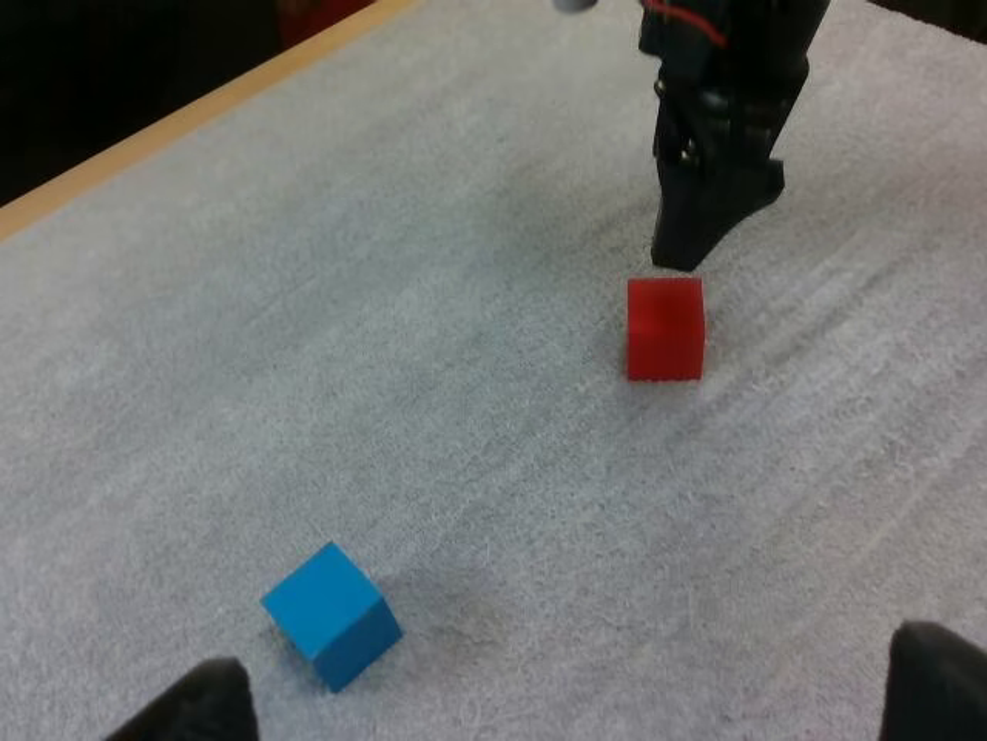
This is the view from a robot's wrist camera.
the red cube located at (666,323) longest dimension:
2 in
the blue cube located at (336,618) → the red cube located at (666,323) length:
8 in
